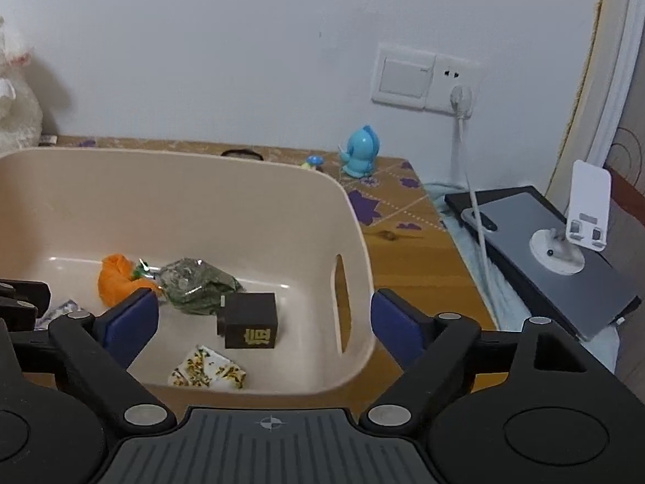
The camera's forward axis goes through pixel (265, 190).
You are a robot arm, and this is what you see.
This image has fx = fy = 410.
Tell me the x, y and z of the blue figurine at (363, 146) as seen from the camera, in millimetres, with x right, y down, z forward. (124, -71, 545)
